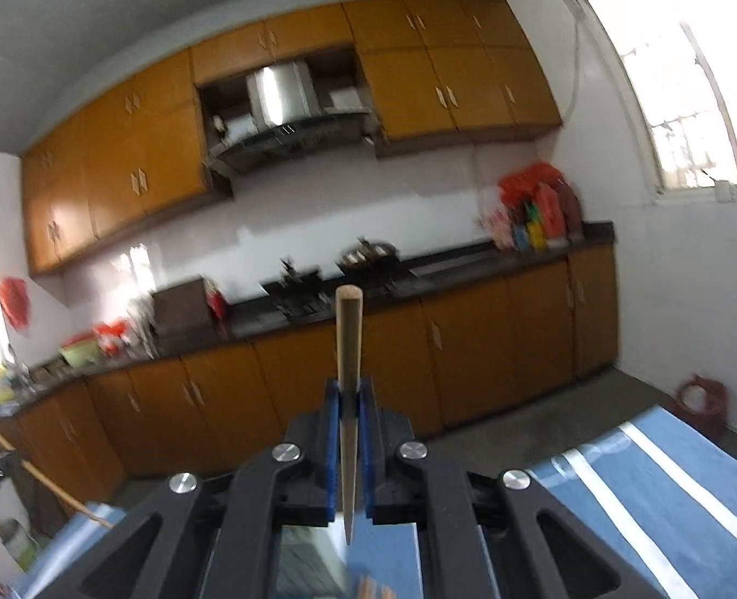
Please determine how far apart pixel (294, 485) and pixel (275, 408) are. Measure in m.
1.52
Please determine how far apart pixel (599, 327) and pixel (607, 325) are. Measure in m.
0.06
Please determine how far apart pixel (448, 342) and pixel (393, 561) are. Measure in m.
1.19
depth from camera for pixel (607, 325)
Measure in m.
1.54
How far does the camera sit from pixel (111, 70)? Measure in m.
1.30
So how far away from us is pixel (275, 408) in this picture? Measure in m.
1.46
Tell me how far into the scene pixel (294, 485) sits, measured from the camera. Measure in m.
0.07
